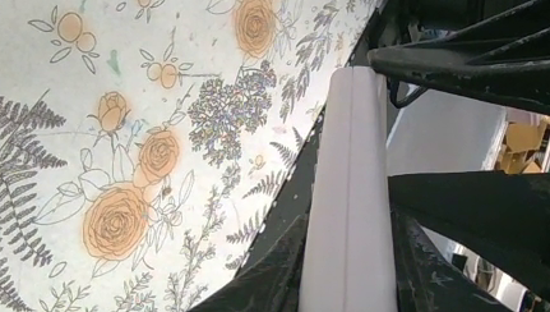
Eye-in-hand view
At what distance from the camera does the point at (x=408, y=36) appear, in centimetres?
51
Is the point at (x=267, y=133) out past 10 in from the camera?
Yes.
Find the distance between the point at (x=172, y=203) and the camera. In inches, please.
13
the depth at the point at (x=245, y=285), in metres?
0.10
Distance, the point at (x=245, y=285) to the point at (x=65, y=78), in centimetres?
19
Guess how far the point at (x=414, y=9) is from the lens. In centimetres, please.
52
